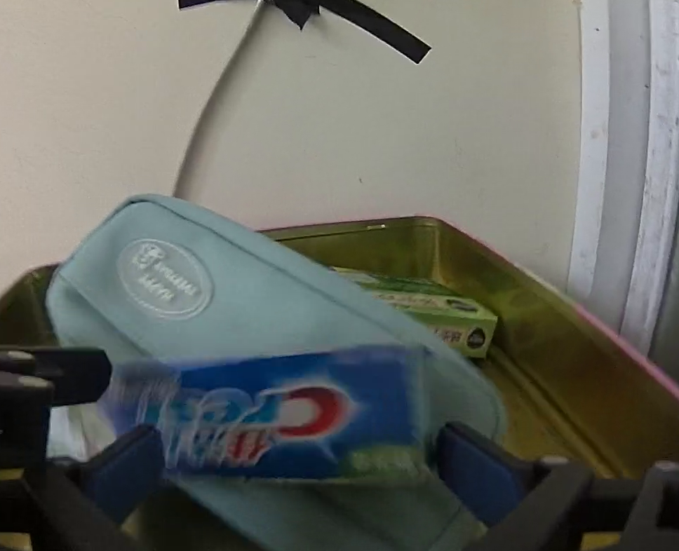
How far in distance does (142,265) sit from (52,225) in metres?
0.230

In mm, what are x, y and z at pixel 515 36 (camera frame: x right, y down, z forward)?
(150, -203, 393)

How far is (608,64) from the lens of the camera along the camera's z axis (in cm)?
36.9

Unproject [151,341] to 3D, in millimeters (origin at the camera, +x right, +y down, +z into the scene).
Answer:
(-80, 28, 212)

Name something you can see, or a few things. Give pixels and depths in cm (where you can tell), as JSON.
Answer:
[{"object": "gold-lined pink tin", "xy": [637, 362], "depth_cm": 17.4}, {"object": "small green box", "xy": [434, 313]}]

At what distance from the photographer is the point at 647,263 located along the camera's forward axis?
412 millimetres

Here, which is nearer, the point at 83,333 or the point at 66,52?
the point at 83,333

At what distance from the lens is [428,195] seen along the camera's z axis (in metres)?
0.438

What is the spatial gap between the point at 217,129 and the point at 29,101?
0.163 metres

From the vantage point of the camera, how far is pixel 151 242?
9.43 inches

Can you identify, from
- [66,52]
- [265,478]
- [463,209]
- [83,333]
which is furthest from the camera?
[463,209]

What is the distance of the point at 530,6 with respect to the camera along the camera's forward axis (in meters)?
0.384

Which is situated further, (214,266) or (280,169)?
(280,169)

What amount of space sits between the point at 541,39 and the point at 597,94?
6.6 cm

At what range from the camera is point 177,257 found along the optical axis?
0.233 meters

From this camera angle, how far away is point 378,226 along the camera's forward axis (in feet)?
1.231

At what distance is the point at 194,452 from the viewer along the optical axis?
133 millimetres

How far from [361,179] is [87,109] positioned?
0.231 meters
